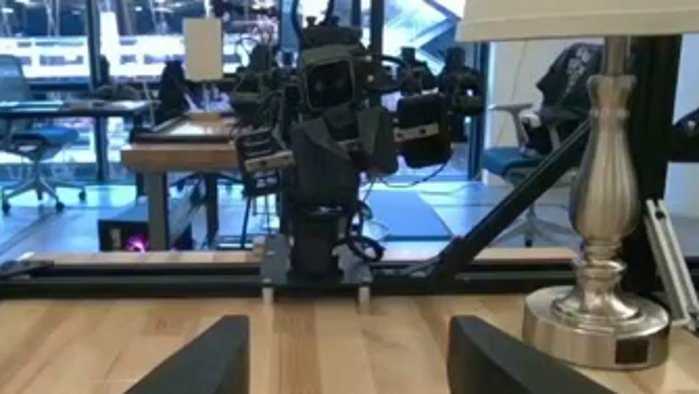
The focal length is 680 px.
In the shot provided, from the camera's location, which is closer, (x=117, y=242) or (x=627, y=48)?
(x=627, y=48)

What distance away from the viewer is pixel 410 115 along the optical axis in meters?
0.603

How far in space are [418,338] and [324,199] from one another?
0.181 metres

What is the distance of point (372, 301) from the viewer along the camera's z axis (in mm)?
755

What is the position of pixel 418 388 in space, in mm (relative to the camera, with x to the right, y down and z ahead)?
(56, 159, 557)

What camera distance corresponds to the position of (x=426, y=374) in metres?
0.583

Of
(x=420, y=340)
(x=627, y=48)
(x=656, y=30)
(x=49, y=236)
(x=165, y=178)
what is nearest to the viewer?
(x=656, y=30)

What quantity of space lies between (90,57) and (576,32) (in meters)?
4.028

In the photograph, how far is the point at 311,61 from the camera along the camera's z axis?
59.2 cm

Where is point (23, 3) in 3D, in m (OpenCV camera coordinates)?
(-1.963, -1.169, 3.960)

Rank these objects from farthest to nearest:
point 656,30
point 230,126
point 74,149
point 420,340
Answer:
1. point 74,149
2. point 230,126
3. point 420,340
4. point 656,30

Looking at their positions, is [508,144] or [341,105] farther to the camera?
[508,144]

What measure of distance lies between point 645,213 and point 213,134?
5.174 ft

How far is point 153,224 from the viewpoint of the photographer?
1952 mm

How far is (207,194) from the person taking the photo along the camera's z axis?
275.5 cm

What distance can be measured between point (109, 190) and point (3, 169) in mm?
645

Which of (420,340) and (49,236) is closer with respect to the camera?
(420,340)

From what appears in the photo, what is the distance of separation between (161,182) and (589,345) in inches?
60.15

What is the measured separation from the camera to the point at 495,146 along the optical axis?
387.1cm

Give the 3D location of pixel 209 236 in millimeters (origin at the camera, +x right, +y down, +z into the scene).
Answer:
(-579, 164, 2738)

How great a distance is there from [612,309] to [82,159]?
386.0cm

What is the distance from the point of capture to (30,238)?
3600 mm

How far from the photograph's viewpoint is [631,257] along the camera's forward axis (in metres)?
0.756
